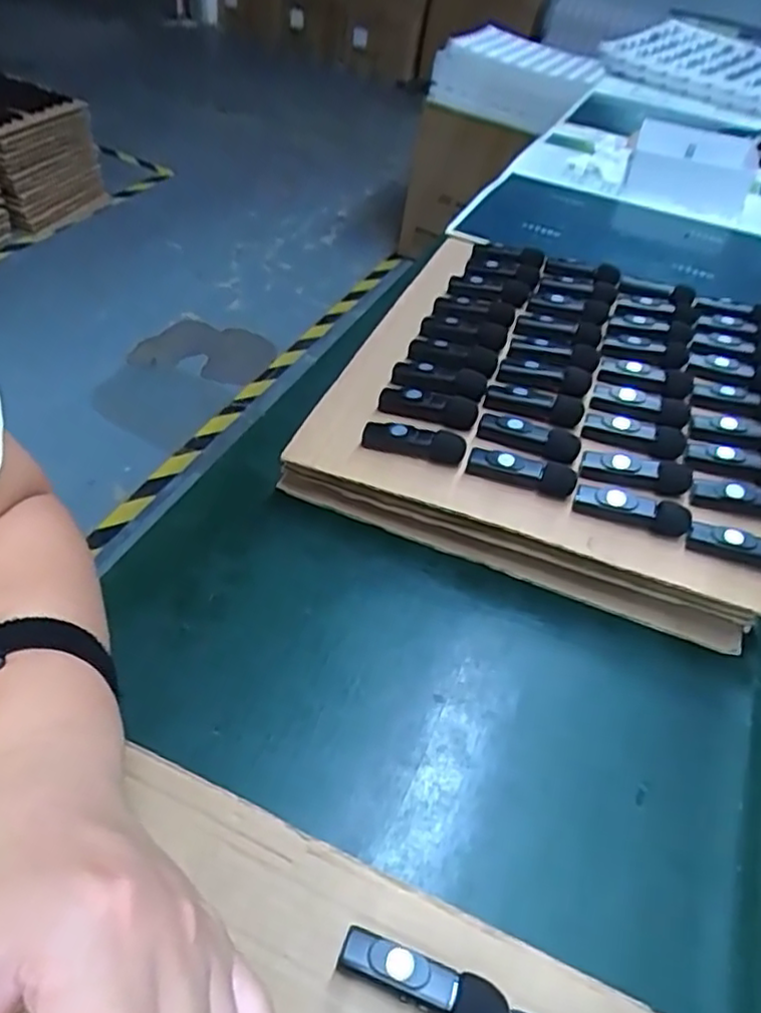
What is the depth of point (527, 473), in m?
0.40
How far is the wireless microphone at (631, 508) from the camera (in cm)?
39.1
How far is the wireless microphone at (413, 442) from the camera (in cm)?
42.2
